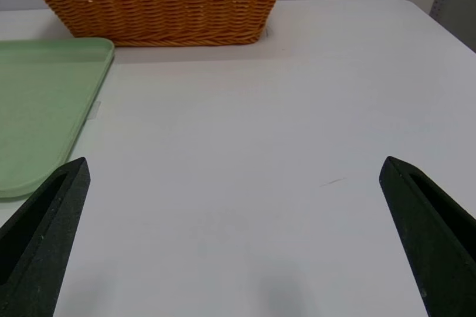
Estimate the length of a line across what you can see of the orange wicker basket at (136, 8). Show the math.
True span: about 24.4 cm
Edges: (51, 9), (271, 9)
Apparent span = 271 - 51 = 220 px
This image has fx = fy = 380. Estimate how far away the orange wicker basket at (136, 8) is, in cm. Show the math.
Depth = focal length * true span / apparent span = 380 * 24.4 / 220 = 42.1 cm
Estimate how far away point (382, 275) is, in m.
0.209
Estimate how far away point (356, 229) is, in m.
0.235
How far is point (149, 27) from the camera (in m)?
0.439
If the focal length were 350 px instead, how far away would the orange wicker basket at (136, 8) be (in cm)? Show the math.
Depth = focal length * true span / apparent span = 350 * 24.4 / 220 = 38.8 cm
